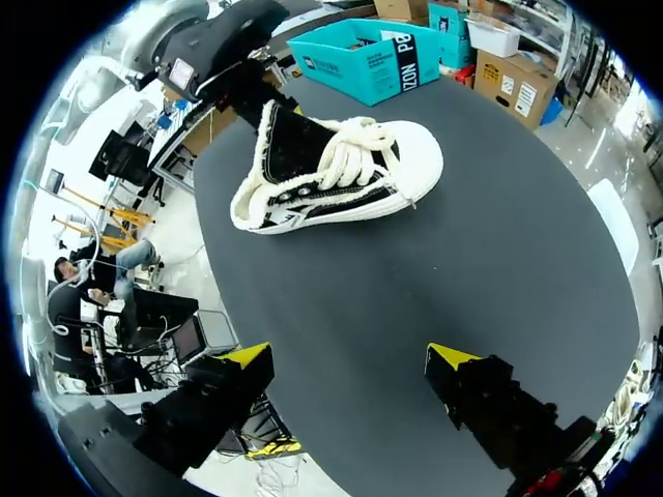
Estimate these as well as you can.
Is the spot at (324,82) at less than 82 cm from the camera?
Yes
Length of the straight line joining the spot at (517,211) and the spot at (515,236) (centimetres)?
Approx. 4.4 cm
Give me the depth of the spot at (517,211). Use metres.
Approx. 0.254 m
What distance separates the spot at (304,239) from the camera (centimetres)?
Approx. 32.8 cm
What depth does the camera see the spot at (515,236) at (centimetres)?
Approx. 24.8 cm
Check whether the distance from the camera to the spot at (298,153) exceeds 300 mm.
No
